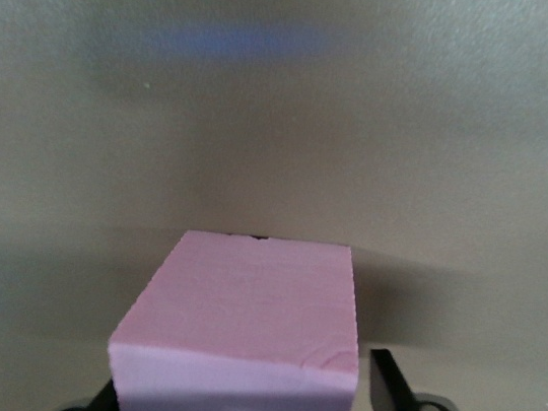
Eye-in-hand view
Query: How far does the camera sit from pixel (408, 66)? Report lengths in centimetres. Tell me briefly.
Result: The distance from the camera to pixel (408, 66) is 11.7 cm.
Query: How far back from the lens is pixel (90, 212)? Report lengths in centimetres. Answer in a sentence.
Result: In this image, the depth of pixel (90, 212) is roughly 15.6 cm.
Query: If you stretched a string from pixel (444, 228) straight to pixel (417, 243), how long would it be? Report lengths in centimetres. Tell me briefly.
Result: Between pixel (444, 228) and pixel (417, 243), the distance is 1.1 cm.
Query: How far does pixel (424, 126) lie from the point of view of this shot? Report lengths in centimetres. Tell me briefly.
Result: The image puts pixel (424, 126) at a depth of 12.4 cm.
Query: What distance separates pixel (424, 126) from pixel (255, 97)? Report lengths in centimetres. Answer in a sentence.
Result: In the real scene, pixel (424, 126) and pixel (255, 97) are separated by 5.5 cm, point to point.
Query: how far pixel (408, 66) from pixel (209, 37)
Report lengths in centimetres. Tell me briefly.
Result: Going straight from pixel (408, 66) to pixel (209, 37) covers 6.1 cm.
